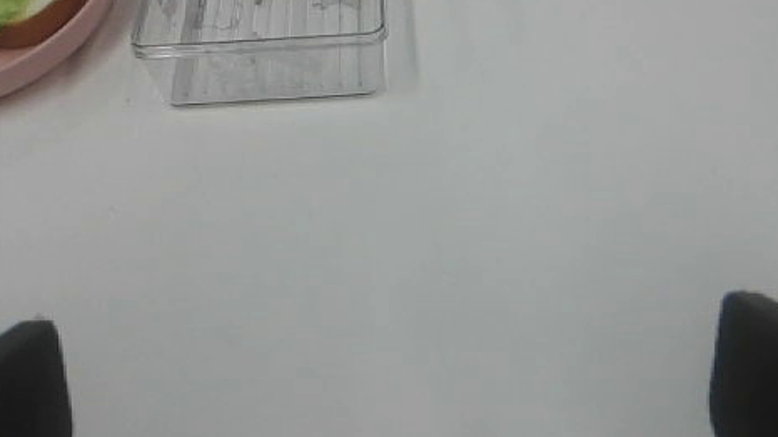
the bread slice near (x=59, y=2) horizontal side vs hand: left
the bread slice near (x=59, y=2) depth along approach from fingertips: 393 mm
